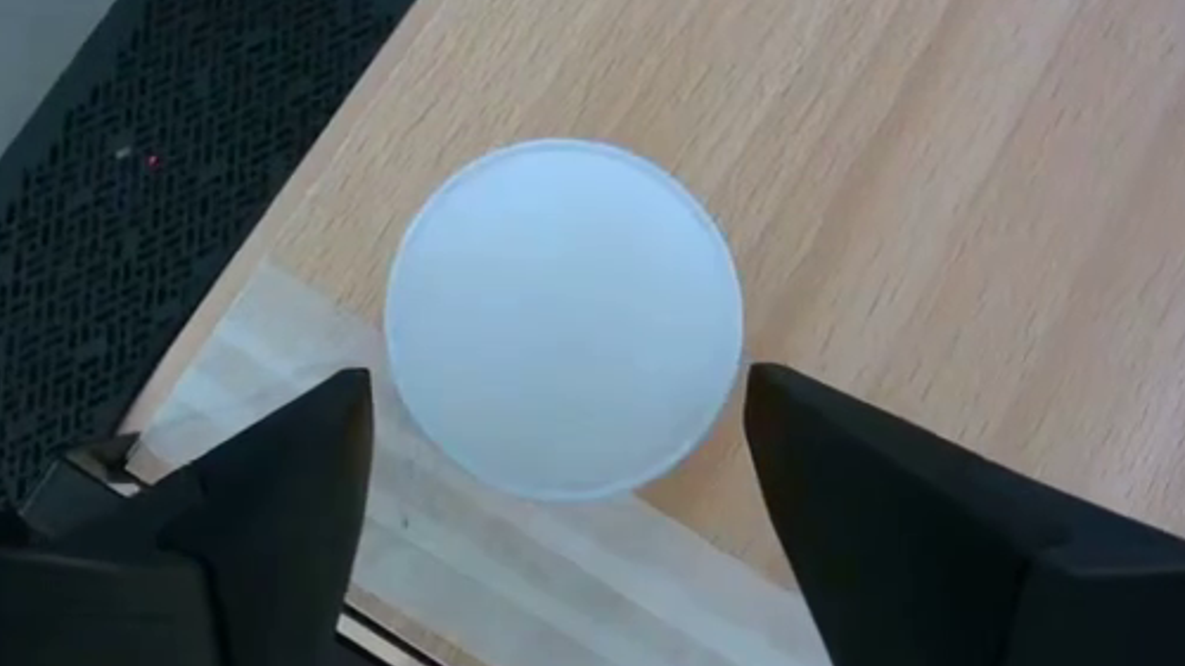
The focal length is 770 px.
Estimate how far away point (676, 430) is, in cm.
9.2
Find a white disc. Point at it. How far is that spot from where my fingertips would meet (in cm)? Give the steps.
Where the fingertips would meet: at (560, 402), depth ≈ 11.0 cm
White disc: at (562, 287), depth ≈ 9.4 cm
Forward = object depth − fingertip depth = 9.4 − 11.0 = -1.6 cm
Right of the fingertips ≈ -0.1 cm
Down from the fingertips ≈ -1.7 cm
Distance = √(forward² + right² + down²) = √((-1.6)² + (-0.1)² + (-1.7)²) = 2.3 cm
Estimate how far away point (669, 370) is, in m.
0.092
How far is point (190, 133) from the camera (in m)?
0.580
